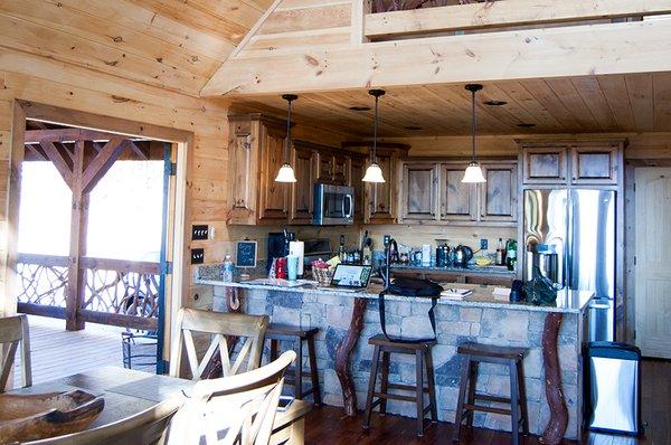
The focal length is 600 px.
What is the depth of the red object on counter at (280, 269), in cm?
514.1
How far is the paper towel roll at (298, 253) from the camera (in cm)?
514.8
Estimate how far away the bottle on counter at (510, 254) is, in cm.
671.9
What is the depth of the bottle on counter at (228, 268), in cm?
502.0
